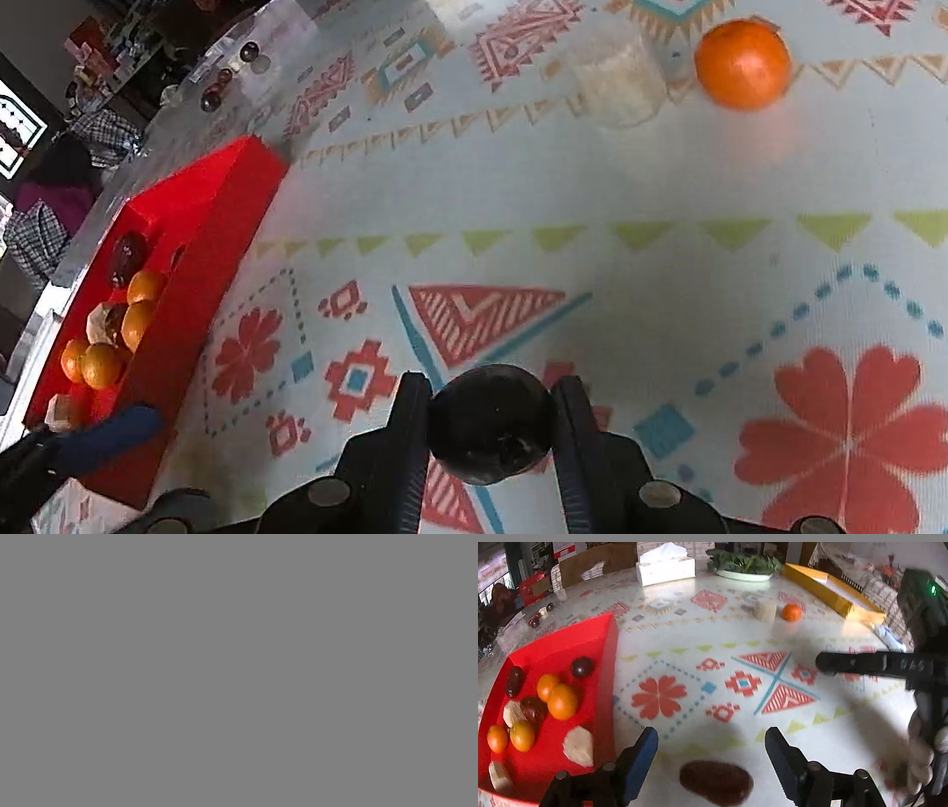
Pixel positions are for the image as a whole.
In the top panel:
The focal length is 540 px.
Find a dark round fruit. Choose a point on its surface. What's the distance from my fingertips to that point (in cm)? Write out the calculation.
Where the fingertips would meet: pixel (487, 400), depth ≈ 12.9 cm
Dark round fruit: pixel (490, 423), depth ≈ 10.7 cm
Forward = object depth - fingertip depth = 10.7 - 12.9 = -2.2 cm
Right of the fingertips ≈ 0.0 cm
Down from the fingertips ≈ -0.1 cm
Straight-line distance = √(forward² + right² + down²) = √((-2.2)² + 0.0² + (-0.1)²) = 2.2 cm
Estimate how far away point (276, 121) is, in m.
0.410
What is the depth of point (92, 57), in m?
3.256
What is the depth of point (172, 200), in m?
0.400
